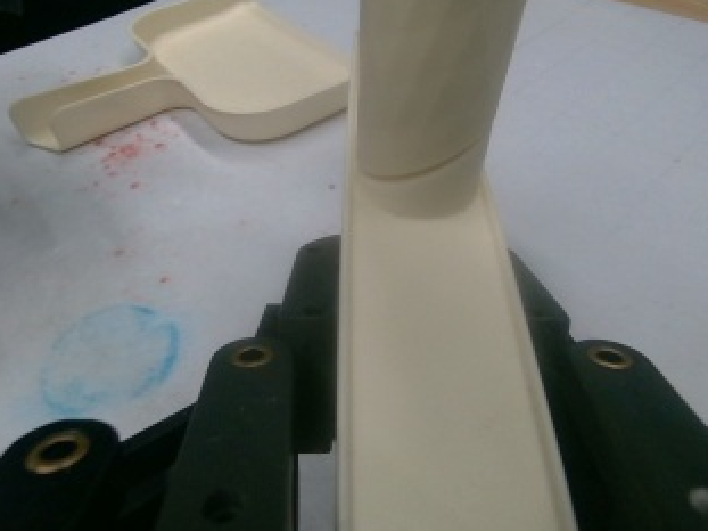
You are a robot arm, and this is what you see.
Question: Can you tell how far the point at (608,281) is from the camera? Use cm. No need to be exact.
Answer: About 18 centimetres

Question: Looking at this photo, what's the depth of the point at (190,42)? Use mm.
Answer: About 339 millimetres

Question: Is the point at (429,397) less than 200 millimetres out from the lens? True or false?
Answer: True

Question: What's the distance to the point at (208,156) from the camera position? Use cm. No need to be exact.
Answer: About 25 centimetres

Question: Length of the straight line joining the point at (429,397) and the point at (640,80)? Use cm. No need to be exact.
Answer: About 28 centimetres

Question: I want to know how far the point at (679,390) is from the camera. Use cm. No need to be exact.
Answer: About 15 centimetres

